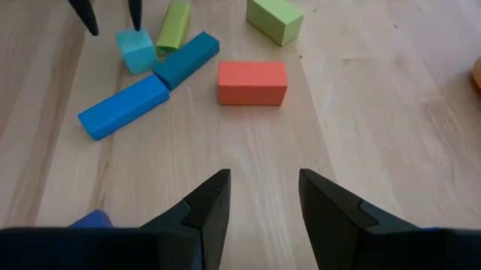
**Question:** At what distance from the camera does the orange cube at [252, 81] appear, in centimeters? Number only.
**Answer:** 21.3

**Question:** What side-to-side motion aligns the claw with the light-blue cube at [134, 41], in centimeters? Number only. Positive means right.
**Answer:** -11.1

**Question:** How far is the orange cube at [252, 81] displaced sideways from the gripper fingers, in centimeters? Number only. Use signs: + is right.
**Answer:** -0.1

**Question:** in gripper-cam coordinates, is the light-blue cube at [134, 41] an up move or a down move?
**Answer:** up

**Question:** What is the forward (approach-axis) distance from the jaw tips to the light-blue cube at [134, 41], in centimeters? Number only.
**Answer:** 14.8

